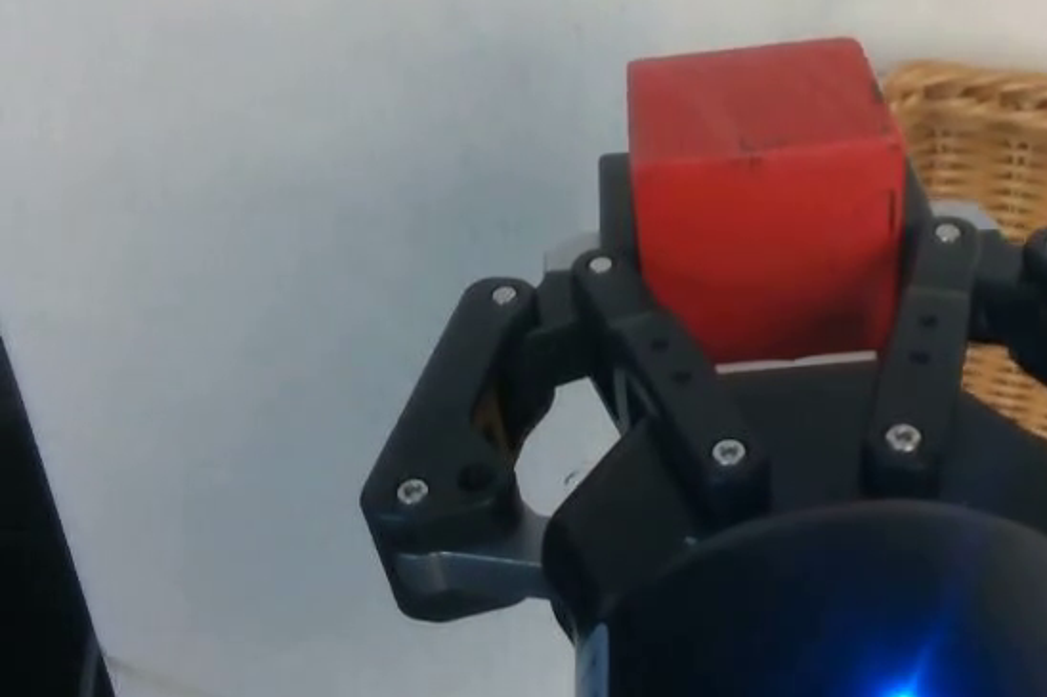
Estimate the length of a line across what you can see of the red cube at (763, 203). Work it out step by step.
True size ≈ 4.2 cm
Edge pixels: (635, 215), (904, 190)
Size in the image = √((904 − 635)² + (215 − 190)²) = 270 px
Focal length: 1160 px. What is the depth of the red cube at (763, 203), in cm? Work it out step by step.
Distance = focal length × true size ÷ size in the image = 1160 × 4.2 ÷ 270 = 18.0 cm
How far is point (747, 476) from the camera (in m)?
0.133
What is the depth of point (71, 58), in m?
0.392
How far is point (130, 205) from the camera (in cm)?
42.1
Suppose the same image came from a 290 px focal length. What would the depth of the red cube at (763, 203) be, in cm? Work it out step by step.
Distance = focal length × true size ÷ size in the image = 290 × 4.2 ÷ 270 = 4.5 cm
